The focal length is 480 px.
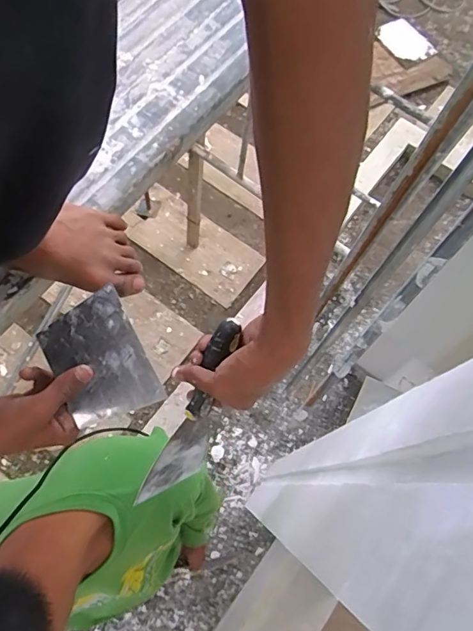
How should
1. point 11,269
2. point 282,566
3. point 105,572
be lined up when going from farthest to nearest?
point 282,566, point 105,572, point 11,269

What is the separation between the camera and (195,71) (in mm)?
685

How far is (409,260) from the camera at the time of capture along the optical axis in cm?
258.2

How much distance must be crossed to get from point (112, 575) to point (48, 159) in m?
0.61

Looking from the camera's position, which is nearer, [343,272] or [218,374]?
[218,374]

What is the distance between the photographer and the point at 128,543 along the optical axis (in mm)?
666

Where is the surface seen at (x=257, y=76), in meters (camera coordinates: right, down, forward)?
(0.011, -0.124, 0.250)

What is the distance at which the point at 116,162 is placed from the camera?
2.034 ft

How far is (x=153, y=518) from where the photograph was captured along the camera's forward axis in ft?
2.19

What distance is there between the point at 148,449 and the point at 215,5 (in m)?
0.68

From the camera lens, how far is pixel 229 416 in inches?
83.65

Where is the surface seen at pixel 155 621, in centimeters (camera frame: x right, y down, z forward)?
(-31.3, 117.7, 185.2)

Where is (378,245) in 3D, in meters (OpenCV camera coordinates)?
(0.747, -0.369, 2.540)

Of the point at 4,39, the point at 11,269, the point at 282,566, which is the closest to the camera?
the point at 4,39

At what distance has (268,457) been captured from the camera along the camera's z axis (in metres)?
2.04

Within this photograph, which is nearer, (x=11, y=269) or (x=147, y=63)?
(x=11, y=269)

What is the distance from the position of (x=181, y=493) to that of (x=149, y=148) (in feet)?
1.54

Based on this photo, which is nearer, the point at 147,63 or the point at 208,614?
the point at 147,63

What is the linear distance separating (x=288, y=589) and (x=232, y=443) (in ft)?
2.19

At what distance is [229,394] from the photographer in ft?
1.36

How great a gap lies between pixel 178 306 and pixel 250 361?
2.57 metres

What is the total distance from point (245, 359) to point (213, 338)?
0.181ft

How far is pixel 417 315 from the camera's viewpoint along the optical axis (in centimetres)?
184.8
